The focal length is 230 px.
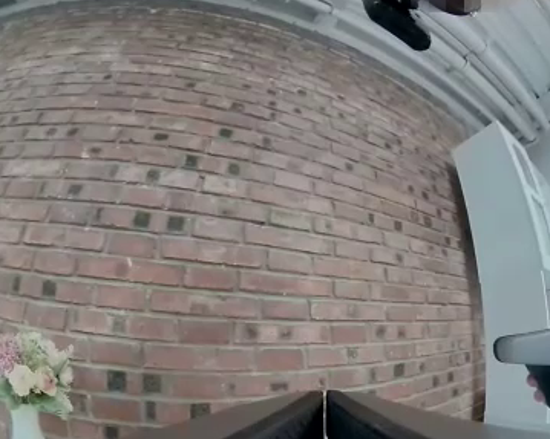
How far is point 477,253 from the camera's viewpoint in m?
0.734

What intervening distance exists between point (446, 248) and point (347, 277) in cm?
52.8

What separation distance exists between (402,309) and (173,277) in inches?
25.79

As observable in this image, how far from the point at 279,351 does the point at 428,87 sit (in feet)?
6.079

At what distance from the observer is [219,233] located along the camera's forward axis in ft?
1.905

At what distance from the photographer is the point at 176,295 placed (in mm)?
496

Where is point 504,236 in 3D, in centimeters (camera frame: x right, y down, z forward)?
(86.9, 1.1, 63.3)

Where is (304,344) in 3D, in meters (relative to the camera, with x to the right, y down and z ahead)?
(0.063, 0.305, 0.506)

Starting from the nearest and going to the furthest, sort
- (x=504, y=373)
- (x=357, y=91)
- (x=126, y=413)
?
(x=126, y=413), (x=504, y=373), (x=357, y=91)

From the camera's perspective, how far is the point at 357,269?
2.068 feet

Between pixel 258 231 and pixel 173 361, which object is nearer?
pixel 173 361

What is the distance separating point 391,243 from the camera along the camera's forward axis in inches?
27.77

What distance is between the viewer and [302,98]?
882 millimetres

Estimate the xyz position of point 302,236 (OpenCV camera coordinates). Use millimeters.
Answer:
(74, 45, 631)

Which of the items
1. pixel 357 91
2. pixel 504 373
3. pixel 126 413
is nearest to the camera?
pixel 126 413

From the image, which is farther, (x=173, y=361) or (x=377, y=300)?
(x=377, y=300)

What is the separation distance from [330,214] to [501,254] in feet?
2.305

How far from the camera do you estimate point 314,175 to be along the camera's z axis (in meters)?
0.732

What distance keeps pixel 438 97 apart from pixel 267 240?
171.8 centimetres

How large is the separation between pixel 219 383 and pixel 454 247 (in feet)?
3.295

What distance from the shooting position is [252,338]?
1.603ft

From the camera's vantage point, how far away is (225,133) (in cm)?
71.4

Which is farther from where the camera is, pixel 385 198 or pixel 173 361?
pixel 385 198
